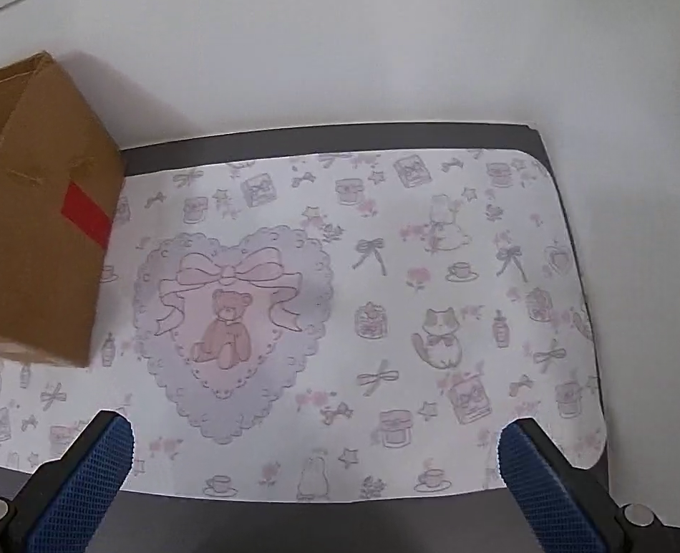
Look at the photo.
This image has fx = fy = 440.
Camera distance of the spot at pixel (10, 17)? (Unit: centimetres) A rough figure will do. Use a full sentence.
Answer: The camera sees the spot at pixel (10, 17) at a depth of 30cm.
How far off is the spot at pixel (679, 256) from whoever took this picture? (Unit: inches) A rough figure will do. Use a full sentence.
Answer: Looking through the camera, the spot at pixel (679, 256) is about 11in away.
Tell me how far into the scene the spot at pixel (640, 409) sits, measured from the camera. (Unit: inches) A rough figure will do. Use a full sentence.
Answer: The estimated depth of the spot at pixel (640, 409) from the camera is 13in.
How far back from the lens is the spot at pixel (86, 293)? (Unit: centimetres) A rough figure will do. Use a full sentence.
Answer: Along the camera's viewing axis, the spot at pixel (86, 293) is 43cm out.
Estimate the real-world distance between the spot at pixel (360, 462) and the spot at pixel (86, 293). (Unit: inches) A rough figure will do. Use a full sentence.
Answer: The direct distance between the spot at pixel (360, 462) and the spot at pixel (86, 293) works out to 13in.
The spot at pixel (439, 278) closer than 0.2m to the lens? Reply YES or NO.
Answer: NO
